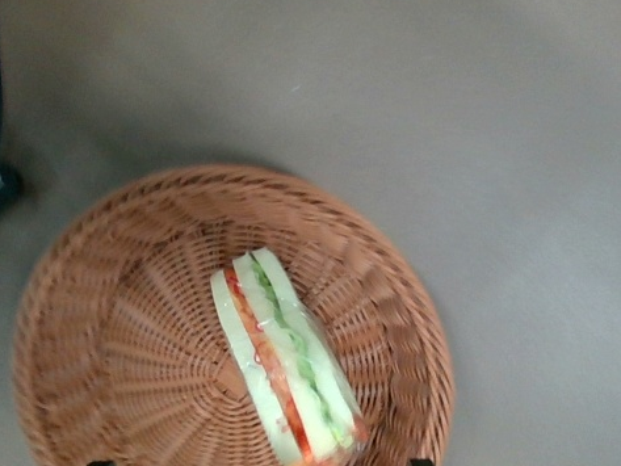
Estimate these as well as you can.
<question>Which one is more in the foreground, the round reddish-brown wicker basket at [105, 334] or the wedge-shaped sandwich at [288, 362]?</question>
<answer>The wedge-shaped sandwich</answer>
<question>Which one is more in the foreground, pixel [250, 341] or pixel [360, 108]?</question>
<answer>Pixel [250, 341]</answer>
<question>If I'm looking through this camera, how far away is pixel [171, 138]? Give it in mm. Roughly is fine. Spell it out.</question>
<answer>Three hundred seventy-four millimetres</answer>
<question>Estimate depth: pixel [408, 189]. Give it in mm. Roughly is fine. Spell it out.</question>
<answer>Three hundred fifty-nine millimetres</answer>
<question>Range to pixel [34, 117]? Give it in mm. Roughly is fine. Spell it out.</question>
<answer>Three hundred eighty-one millimetres</answer>
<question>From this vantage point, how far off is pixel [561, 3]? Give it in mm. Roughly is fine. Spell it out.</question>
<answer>Three hundred thirty-nine millimetres</answer>
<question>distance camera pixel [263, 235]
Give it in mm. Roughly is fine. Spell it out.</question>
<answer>Three hundred fifty-five millimetres</answer>
